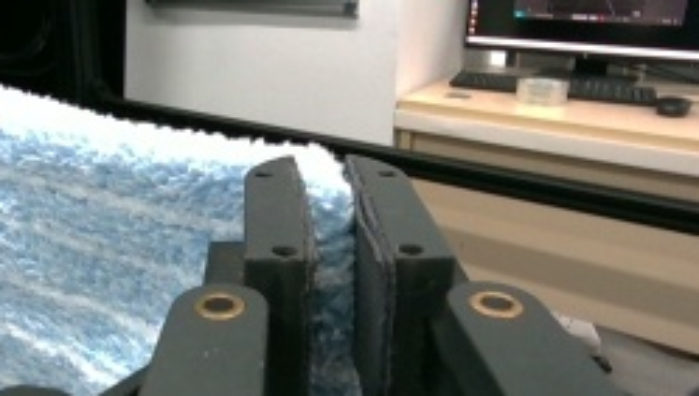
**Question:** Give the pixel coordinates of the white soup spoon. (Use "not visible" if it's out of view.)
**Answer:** not visible

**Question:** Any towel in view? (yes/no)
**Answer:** Yes.

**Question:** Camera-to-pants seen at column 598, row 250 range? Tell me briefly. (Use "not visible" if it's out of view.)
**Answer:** not visible

